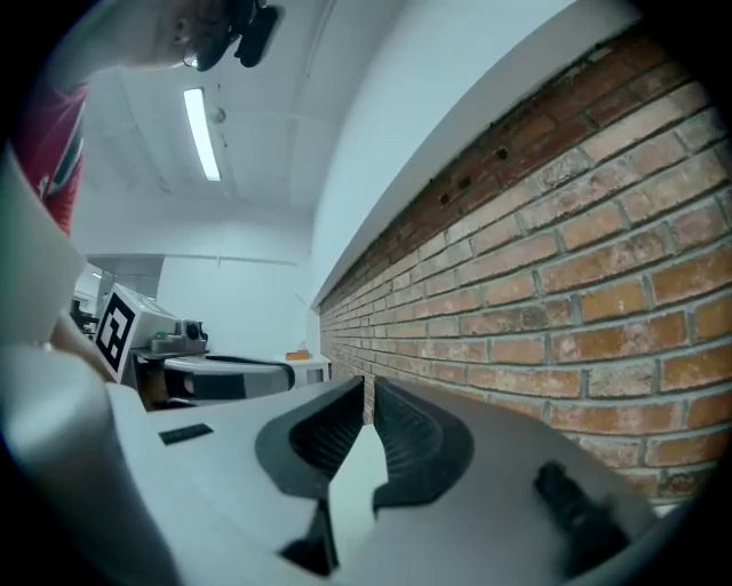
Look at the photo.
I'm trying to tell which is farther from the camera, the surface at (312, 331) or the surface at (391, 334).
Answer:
The surface at (312, 331).
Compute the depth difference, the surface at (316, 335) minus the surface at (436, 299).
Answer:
1.93 m.
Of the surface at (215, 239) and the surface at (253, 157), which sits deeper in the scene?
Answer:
The surface at (215, 239).
